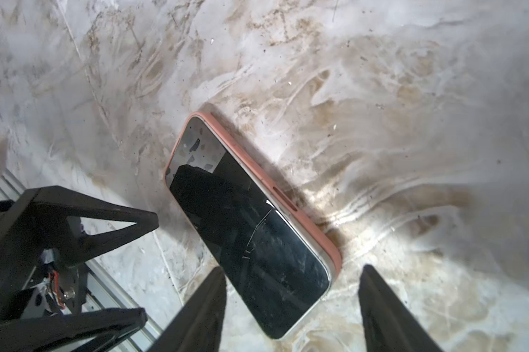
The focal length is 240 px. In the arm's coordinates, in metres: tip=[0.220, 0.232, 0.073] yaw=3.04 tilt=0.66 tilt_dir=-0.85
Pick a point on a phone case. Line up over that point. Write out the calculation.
Phone case: pixel (299, 214)
Spot straight below the gripper: (338, 227)
Offset right in the image ≈ -0.025 m
Offset up in the image ≈ 0.006 m
Image right, in the arm's axes = (cos(yaw), sin(yaw)) = (cos(3.04), sin(3.04)) = (-0.995, 0.101)
Image up, in the arm's axes = (-sin(yaw), cos(yaw)) = (-0.101, -0.995)
Move = offset right × image right + offset up × image up = -0.025 × (-0.995, 0.101) + 0.006 × (-0.101, -0.995) = (0.024, -0.008) m
Target = tip + move = (0.220, 0.232) + (0.024, -0.008) = (0.244, 0.224) m
Distance to move = √(0.024² + (-0.008)²) = 0.025 m
Already lined up (within 0.02 m)? 0.025 ≥ 0.02, so no
